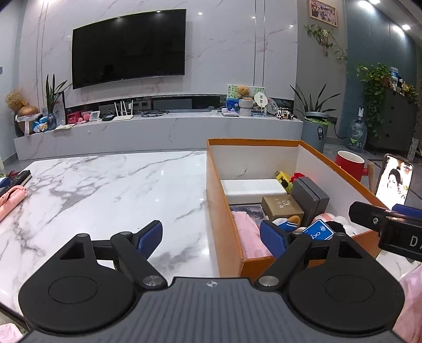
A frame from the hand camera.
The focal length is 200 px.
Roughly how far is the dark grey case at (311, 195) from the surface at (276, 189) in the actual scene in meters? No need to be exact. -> 0.1 meters
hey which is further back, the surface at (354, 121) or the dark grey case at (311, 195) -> the surface at (354, 121)
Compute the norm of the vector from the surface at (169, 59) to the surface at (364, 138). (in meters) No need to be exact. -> 2.4 meters
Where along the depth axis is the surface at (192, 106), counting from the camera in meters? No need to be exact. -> 1.9 meters
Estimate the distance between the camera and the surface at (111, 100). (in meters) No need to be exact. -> 1.8 meters
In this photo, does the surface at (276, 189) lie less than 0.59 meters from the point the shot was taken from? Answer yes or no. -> yes
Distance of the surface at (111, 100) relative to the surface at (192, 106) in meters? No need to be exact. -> 0.9 meters
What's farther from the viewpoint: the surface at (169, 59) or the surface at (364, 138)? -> the surface at (364, 138)
